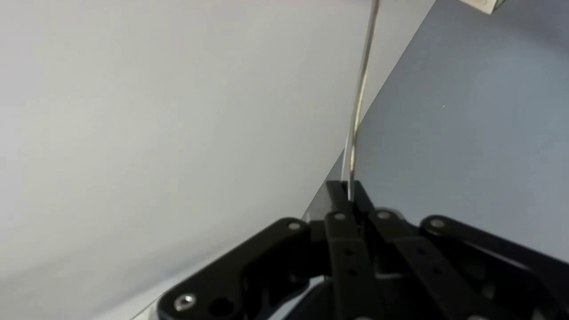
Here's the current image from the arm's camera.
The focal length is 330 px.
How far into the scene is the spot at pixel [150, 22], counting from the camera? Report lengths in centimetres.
25.4 cm
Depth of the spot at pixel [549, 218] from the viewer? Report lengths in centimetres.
58.7 cm
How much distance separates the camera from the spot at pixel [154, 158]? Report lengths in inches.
14.2 in
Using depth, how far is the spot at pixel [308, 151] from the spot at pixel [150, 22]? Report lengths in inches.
17.4 in
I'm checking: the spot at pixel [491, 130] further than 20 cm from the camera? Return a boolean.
True
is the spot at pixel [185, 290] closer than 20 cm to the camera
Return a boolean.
True
